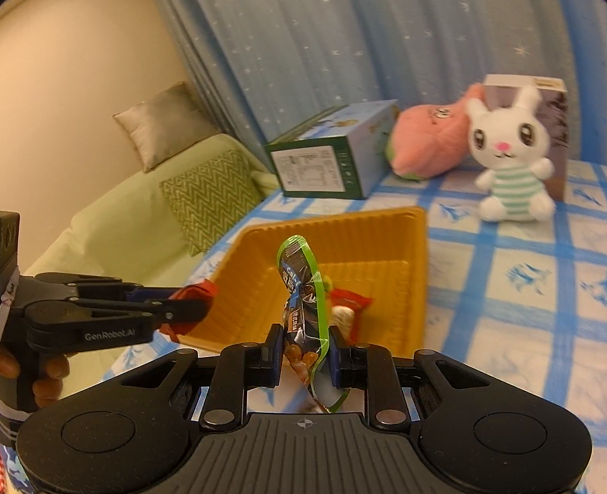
- Find the real distance, not the image one, between the surface at (335, 240) and the surface at (430, 268).
- 13.0 cm
- What distance separates the surface at (430, 268) from the camera?
- 34.3 cm
- From this vantage point, how far off is the surface at (382, 314)?
- 31.5 cm
- Estimate the camera's range to the surface at (496, 105).
- 32.9 cm
